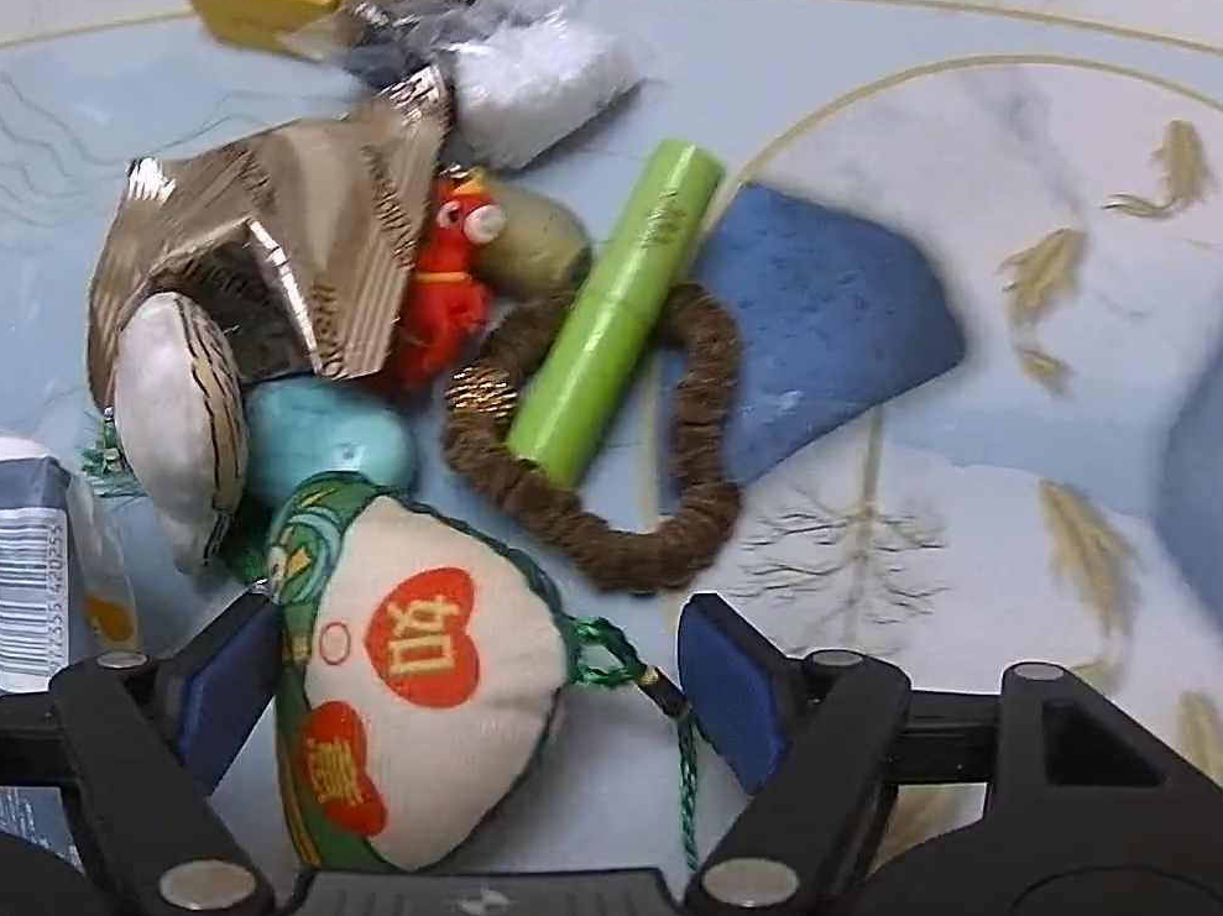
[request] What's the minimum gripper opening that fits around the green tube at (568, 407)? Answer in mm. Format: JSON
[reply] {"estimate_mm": 17}
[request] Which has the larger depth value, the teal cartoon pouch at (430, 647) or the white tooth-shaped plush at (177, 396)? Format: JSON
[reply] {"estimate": "white tooth-shaped plush"}
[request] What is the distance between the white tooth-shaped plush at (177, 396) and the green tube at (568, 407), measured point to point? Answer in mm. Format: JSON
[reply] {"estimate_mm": 76}
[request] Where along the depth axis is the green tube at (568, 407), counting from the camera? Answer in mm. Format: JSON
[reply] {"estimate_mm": 185}
